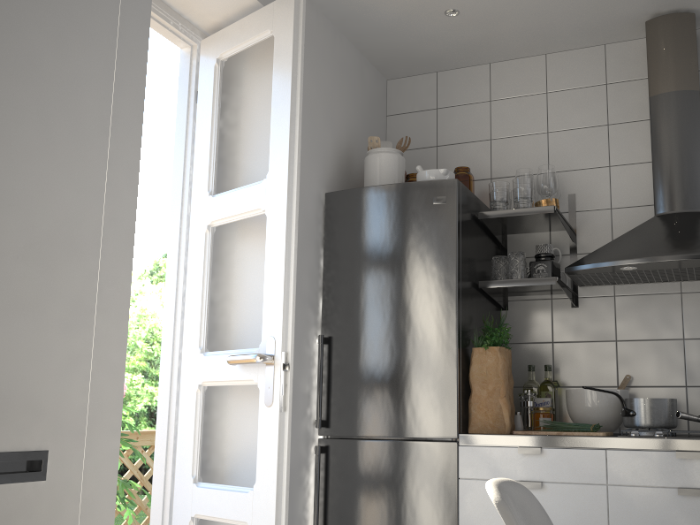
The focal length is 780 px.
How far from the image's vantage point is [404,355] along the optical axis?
115 inches

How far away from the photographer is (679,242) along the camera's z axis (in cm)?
284

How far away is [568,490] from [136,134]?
191 centimetres

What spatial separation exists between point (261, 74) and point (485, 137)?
1194mm

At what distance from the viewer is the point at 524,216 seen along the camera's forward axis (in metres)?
3.22

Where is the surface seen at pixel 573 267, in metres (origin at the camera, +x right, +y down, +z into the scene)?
(0.87, 0.02, 3.02)

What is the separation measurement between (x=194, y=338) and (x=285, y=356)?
49cm

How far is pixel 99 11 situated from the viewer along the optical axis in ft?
4.52

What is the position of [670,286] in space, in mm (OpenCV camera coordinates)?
(1337, 101, 3206)

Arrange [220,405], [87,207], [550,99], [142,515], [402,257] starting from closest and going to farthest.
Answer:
[87,207]
[220,405]
[402,257]
[550,99]
[142,515]

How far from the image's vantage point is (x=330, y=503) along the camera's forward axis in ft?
9.73

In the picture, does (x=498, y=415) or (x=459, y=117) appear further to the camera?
(x=459, y=117)

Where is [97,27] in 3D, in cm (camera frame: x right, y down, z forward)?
(-43, -40, 137)

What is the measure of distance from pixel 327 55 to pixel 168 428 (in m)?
1.67

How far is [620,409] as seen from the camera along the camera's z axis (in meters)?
2.99

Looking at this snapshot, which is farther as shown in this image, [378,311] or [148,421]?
[148,421]

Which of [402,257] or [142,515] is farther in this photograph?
[142,515]

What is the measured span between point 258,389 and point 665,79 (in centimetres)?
204

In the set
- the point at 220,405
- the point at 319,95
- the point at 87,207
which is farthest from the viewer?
the point at 319,95

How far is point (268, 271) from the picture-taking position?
2550 millimetres

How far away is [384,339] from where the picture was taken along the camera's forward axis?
9.77ft

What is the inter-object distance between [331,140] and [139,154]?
6.43 feet

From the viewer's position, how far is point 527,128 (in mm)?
3606
